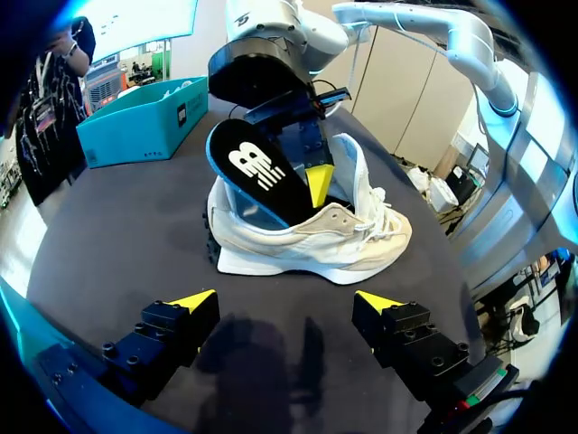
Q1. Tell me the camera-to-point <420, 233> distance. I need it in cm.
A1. The distance between the lens and point <420, 233> is 33.0 centimeters.

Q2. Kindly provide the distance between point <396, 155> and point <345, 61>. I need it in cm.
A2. Point <345, 61> lies at a distance from point <396, 155> of about 146.0 centimeters.

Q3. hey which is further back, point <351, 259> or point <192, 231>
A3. As for point <351, 259> and point <192, 231>, the farther away is point <192, 231>.

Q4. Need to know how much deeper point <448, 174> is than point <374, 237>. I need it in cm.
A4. Along the optical axis, point <448, 174> is offset behind point <374, 237> by 181.9 centimeters.

